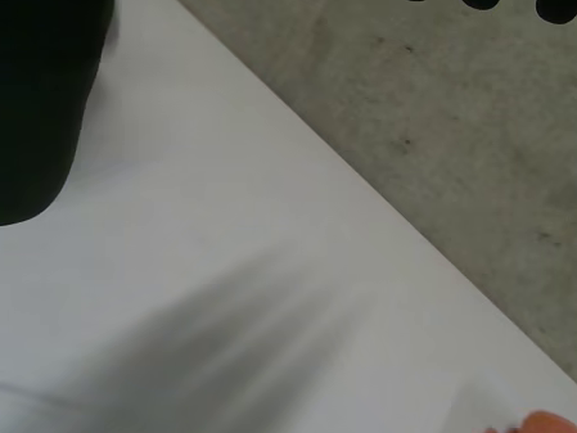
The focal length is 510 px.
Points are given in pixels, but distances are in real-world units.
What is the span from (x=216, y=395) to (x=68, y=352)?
8.2cm

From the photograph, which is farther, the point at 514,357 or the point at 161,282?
the point at 514,357

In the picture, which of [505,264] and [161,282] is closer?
[161,282]

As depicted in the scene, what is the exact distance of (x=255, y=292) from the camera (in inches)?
14.75

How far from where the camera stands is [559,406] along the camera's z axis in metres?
0.538

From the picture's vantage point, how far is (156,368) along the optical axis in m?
0.283

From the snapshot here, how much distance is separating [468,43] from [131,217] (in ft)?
1.467

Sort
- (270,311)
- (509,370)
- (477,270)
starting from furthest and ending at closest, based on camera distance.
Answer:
(477,270)
(509,370)
(270,311)

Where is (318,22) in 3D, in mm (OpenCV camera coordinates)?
(40, -262, 666)

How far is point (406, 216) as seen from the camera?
669mm

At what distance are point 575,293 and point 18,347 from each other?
58.1cm

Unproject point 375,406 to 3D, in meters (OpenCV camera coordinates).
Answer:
(0.062, 0.133, 0.362)

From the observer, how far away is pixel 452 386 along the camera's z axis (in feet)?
1.439

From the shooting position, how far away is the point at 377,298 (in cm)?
46.9

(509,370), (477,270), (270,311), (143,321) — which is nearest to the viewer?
(143,321)

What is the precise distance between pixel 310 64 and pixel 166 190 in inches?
14.37

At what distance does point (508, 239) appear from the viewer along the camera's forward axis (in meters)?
0.614

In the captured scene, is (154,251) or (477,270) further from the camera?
(477,270)

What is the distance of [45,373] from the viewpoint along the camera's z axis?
24.8 cm

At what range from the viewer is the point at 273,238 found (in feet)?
1.442

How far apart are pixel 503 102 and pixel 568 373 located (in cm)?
34.4

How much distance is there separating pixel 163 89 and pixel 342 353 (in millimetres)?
317

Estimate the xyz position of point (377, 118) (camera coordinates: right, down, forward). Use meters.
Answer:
(0.118, -0.129, 0.658)
